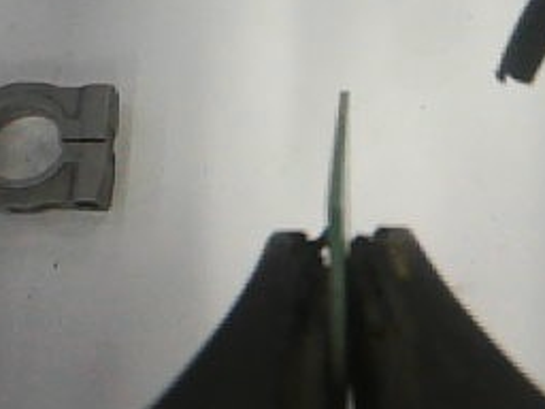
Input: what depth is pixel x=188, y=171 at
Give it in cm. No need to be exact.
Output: 33cm, roughly.
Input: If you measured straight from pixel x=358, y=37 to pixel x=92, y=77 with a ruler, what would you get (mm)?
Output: ~89mm
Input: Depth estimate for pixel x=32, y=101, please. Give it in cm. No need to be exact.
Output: Approximately 33cm.
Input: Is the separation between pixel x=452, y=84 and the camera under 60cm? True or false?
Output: True
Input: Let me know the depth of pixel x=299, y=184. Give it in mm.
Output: 328mm, roughly.
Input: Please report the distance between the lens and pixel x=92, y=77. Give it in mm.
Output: Depth: 344mm.
